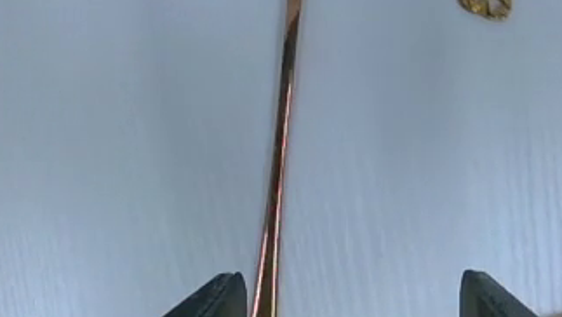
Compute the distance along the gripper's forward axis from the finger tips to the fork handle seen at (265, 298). 0.053 metres
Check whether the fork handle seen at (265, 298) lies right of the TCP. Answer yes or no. No
